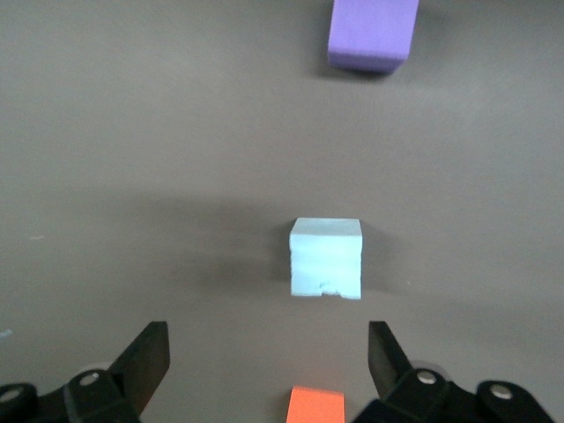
Now find how far point column 499, row 342 is from point column 84, row 396.
A) 116 mm
B) 210 mm
C) 64 mm
D) 380 mm
=> D
quick check: point column 337, row 336 or point column 467, row 192 closer to cam?
A) point column 467, row 192
B) point column 337, row 336
=> A
Along the viewing direction, how far away is point column 61, row 30?
A) 714 mm
B) 1039 mm
C) 337 mm
D) 491 mm
=> C
